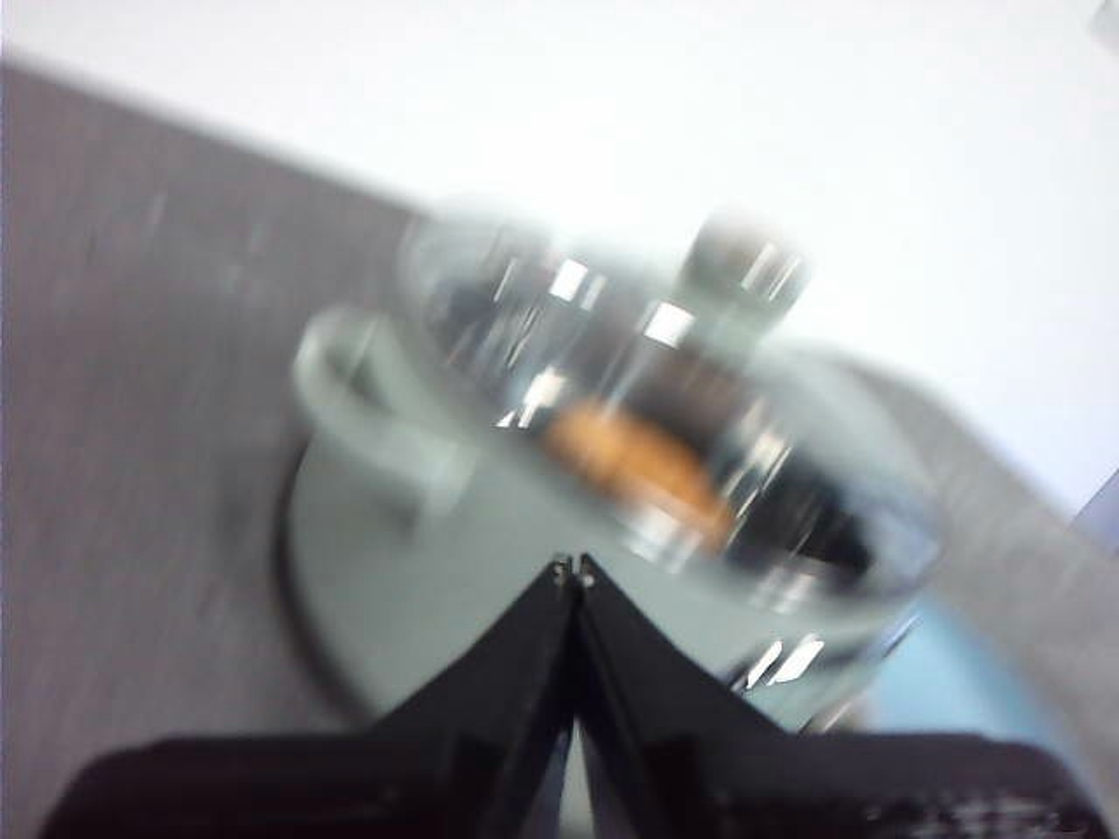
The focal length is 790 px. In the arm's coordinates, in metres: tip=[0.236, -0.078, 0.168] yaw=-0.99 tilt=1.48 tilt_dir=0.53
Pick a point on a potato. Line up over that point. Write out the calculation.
Potato: at (633, 458)
Where the gripper would land: below the picture
Gap right in the picture ≈ 0.068 m
Gap up in the picture ≈ 0.214 m
Picture right, in the arm's axes = (cos(yaw), sin(yaw)) = (cos(-0.99), sin(-0.99)) = (0.549, -0.836)
Picture up, in the arm's axes = (-sin(yaw), cos(yaw)) = (0.836, 0.549)
Move = gap right · picture right + gap up · picture up = 0.068 · (0.549, -0.836) + 0.214 · (0.836, 0.549) = (0.216, 0.061) m
New position = tip + move = (0.236, -0.078) + (0.216, 0.061) = (0.452, -0.017) m
Distance to move = √(0.216² + 0.061²) = 0.224 m
Already lined up (within 0.02 m)? 0.224 ≥ 0.02, so no
